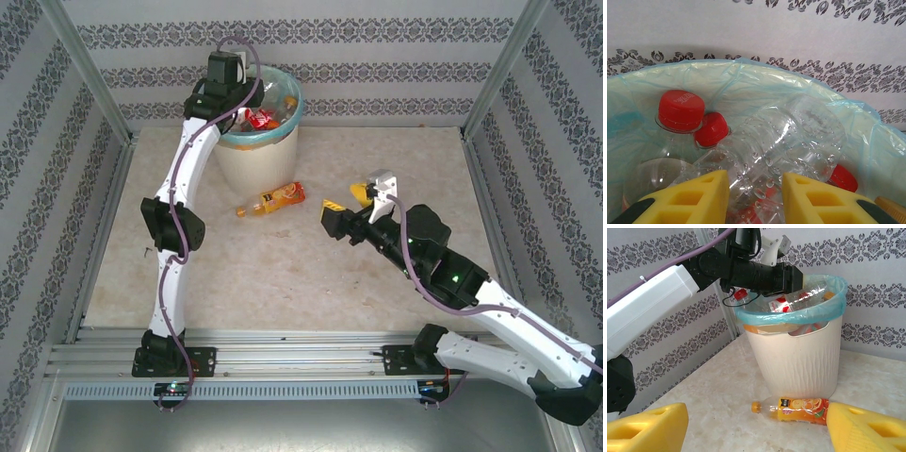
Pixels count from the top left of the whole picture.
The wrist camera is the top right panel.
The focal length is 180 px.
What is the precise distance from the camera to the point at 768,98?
16.4 cm

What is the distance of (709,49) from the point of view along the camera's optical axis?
0.22 metres

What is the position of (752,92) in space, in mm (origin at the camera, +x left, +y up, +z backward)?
(0, 19, -160)

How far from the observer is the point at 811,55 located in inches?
10.18

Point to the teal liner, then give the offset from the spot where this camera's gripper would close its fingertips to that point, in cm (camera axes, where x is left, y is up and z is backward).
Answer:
(761, 79), offset (-0.6, 6.2, -5.5)

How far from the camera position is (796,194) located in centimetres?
6.9

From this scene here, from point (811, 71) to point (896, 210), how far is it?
214 millimetres

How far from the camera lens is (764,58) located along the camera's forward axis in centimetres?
24.8

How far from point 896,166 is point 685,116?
15.0 centimetres

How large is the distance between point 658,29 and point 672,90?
0.10m

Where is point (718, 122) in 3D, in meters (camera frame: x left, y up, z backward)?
(0.030, -0.007, -0.158)

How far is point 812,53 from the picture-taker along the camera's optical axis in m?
0.26

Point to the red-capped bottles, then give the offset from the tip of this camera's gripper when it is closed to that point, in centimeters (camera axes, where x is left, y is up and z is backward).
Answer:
(681, 109), offset (4.8, 3.7, -2.6)

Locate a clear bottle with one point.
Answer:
(794, 135)

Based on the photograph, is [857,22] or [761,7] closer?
[761,7]

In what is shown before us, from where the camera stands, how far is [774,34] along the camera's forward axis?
0.718 ft

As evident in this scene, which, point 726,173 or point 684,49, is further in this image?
point 684,49

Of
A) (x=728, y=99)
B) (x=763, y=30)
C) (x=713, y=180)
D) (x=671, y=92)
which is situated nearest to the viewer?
(x=713, y=180)

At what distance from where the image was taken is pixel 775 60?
0.831ft

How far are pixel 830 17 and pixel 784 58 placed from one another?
0.07 metres
